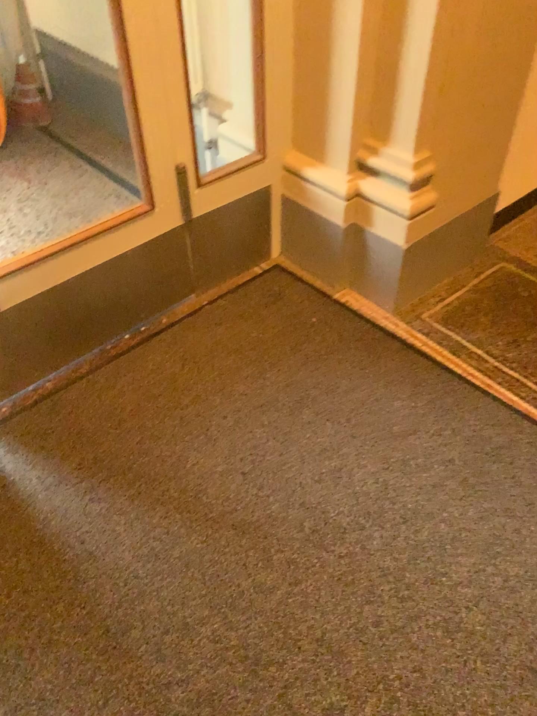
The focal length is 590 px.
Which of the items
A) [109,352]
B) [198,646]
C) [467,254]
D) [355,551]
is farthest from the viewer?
[467,254]

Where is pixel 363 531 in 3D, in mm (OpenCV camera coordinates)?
(244, 460, 1510)

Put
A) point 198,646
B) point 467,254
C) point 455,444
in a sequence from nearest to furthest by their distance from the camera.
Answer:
point 198,646 < point 455,444 < point 467,254

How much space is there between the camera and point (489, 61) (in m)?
1.76

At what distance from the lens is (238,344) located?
2029 mm

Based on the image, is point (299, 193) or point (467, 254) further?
point (467, 254)

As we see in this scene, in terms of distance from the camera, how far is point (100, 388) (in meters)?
1.89

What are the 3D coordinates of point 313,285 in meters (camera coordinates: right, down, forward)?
(0.18, -0.25, 2.27)

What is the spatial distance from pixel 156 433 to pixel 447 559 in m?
0.87

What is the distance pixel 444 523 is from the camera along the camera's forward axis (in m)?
1.52

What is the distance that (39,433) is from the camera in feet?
5.78

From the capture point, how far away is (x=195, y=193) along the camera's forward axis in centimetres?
197

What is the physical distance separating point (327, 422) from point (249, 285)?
72 centimetres

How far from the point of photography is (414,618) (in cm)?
135

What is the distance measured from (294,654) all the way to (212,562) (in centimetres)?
29

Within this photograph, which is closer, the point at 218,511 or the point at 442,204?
the point at 218,511

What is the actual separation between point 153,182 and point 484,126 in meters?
1.08

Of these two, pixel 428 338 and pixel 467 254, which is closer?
pixel 428 338

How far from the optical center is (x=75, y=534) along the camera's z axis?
151 cm

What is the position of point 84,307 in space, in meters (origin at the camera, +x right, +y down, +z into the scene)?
(-0.58, -0.14, 1.88)

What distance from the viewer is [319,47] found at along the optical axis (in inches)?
70.9

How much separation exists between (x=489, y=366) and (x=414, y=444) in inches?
16.8

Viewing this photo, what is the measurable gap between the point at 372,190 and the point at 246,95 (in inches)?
25.2
